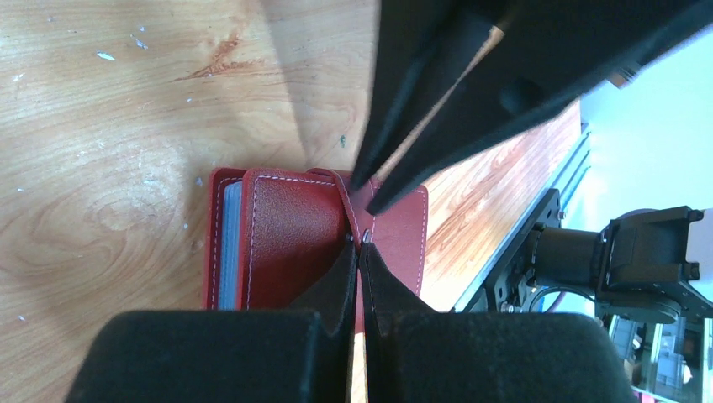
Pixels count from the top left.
How far apart are the jaw tips and the red cover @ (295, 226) in mm?
=> 34 mm
